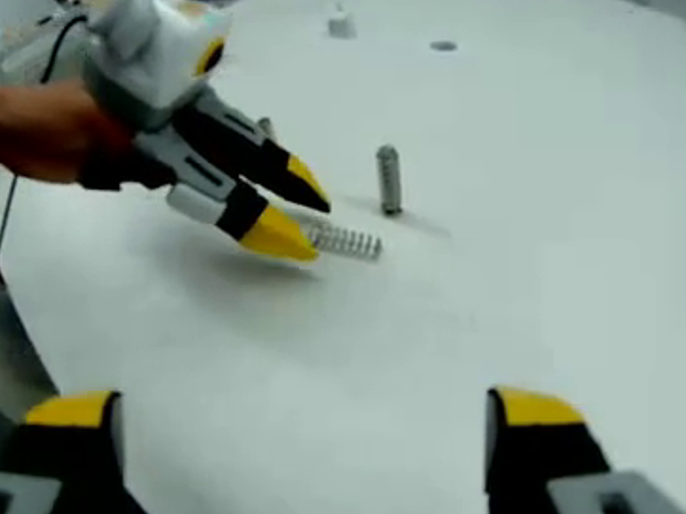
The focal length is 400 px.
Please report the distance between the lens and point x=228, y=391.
approx. 22.4 centimeters
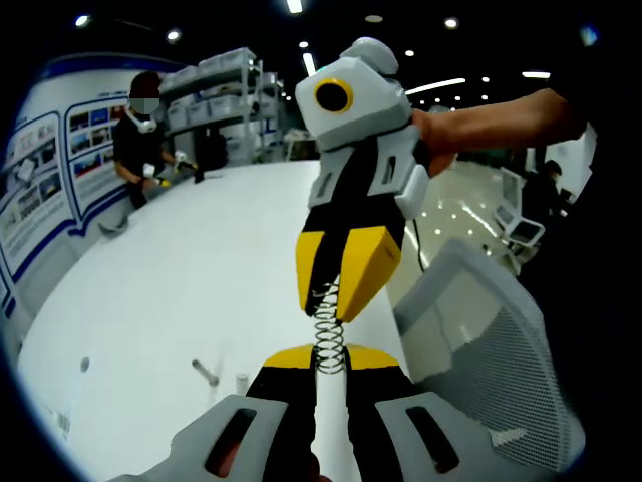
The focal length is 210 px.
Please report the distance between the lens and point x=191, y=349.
approx. 26.0 centimeters
